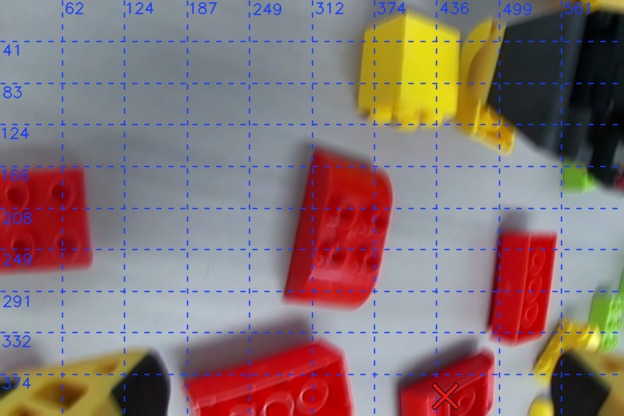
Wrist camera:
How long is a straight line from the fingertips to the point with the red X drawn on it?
About 14 cm.
